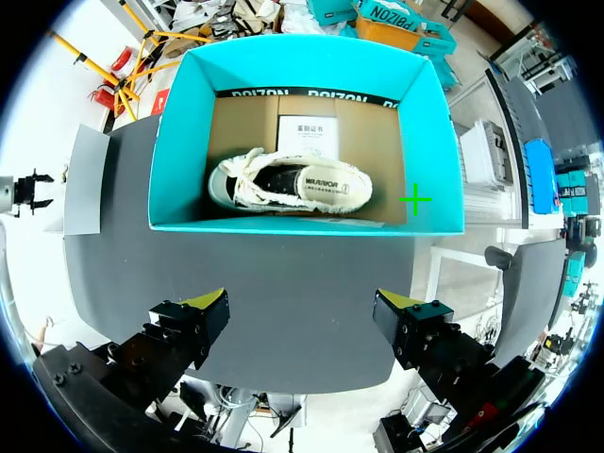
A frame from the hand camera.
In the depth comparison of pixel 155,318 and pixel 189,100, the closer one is pixel 155,318.
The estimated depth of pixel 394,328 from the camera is 8.5 cm.
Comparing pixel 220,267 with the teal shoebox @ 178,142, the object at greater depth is pixel 220,267.
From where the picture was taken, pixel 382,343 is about 35.5 cm away.
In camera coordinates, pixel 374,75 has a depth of 26.2 cm.
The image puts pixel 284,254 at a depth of 34.8 cm.
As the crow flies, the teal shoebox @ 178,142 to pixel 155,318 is 26.9 cm.
